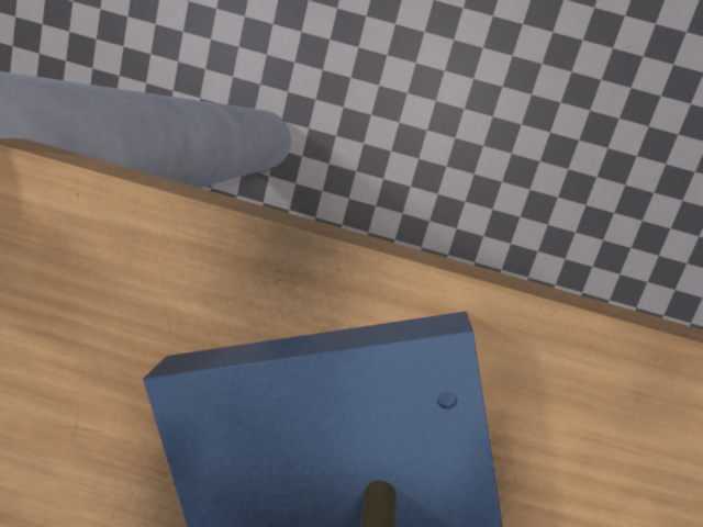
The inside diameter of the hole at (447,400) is 0.3 in.
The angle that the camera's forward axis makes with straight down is 15 degrees.
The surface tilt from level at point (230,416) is 0 degrees.
